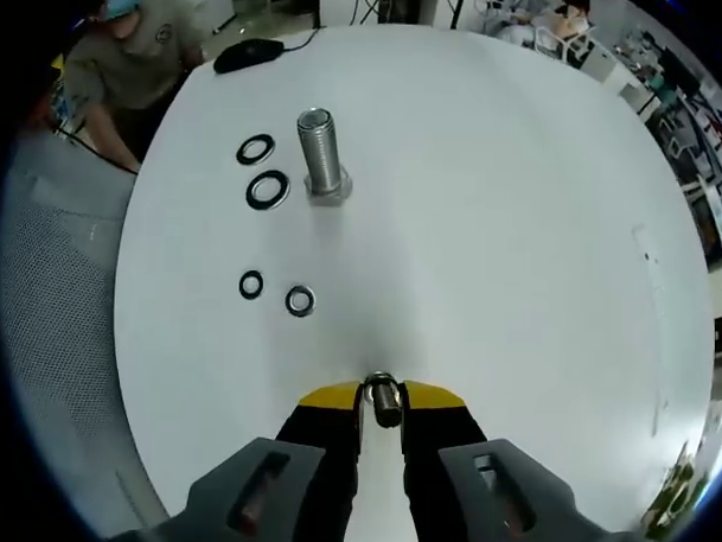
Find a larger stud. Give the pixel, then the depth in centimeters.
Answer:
(317,151), 12.3 centimeters

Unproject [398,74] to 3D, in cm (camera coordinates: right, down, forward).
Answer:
(4.0, -22.3, 21.6)

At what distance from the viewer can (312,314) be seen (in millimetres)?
147

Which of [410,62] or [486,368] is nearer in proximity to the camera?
[486,368]

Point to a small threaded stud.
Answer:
(381,396)

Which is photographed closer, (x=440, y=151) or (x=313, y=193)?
(x=313, y=193)

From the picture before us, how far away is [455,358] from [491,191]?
128mm

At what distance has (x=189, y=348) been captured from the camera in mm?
141

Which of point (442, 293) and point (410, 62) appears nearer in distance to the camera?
point (442, 293)

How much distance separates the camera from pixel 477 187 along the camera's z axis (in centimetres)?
17.0

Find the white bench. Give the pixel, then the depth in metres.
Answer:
[509, 227], 0.161 metres

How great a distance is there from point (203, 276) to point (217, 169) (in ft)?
0.33

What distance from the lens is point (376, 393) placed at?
0.363ft

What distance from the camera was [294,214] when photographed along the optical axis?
0.17m

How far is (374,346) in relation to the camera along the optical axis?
0.14 meters

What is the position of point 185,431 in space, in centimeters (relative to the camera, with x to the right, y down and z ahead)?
(-13.4, 11.9, 12.3)

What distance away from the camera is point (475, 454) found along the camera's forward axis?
52mm

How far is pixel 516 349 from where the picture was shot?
13.7 centimetres

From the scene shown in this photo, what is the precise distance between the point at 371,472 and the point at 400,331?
0.10m

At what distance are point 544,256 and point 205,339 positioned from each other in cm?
25.4
